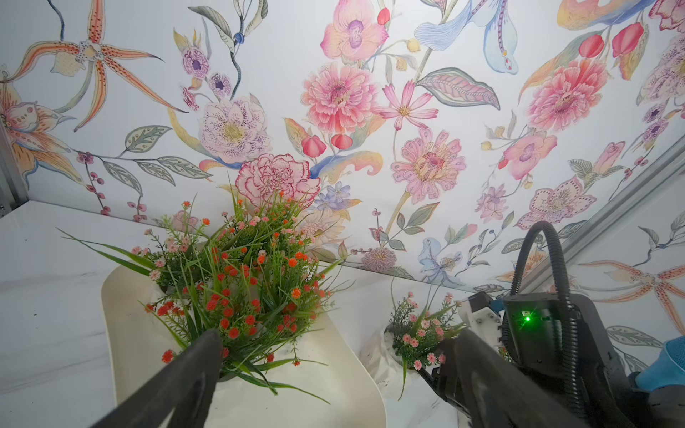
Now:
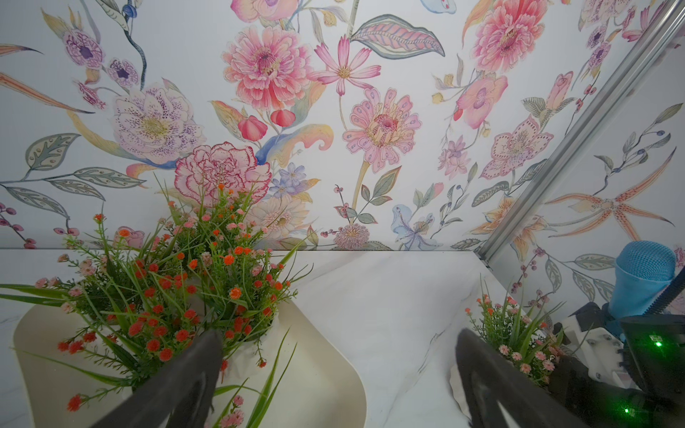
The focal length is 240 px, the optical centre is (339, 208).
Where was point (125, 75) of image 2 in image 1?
[221, 86]
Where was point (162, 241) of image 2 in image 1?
[227, 233]
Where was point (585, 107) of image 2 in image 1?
[634, 177]
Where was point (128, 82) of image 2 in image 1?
[222, 93]
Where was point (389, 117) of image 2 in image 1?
[437, 155]
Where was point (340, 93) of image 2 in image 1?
[397, 128]
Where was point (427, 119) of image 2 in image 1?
[473, 163]
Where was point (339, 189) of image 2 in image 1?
[377, 213]
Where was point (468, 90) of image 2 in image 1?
[517, 143]
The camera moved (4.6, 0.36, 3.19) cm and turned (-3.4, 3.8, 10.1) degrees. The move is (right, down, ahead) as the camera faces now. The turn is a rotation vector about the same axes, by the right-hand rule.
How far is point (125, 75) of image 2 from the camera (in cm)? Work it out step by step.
Same point in image 1: (221, 86)
Lens distortion: small, but non-square pixels can throw off triangulation
Depth by eye ≈ 31.6 cm
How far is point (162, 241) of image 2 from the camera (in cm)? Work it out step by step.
Same point in image 1: (227, 233)
Lens distortion: small
With the camera's turn undone = (227, 233) rotated by (3.4, -3.8, -10.1) degrees = (213, 240)
Shift in x = 213 − 162 = 51 px
Pixels from centre = 213 − 339 = -126 px
Depth = (focal length × move right − pixels from centre × move ahead) ÷ shift = (240 × 4.6 − (-126) × 3.19) ÷ 51 = (1104 − (-401.94)) ÷ 51 = 1505.94 ÷ 51 = 29.5 cm
